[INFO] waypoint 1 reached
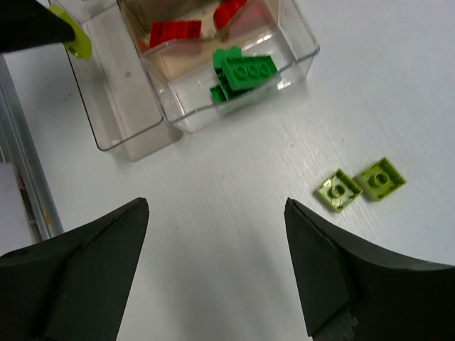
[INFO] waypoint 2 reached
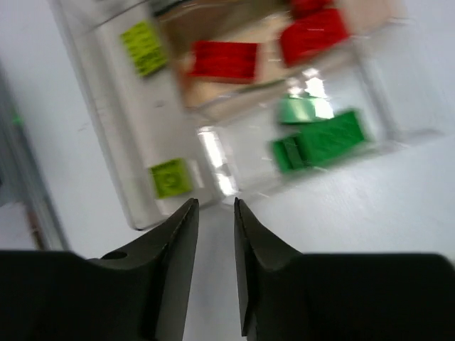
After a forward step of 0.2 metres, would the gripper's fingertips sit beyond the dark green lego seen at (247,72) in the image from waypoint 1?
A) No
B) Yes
B
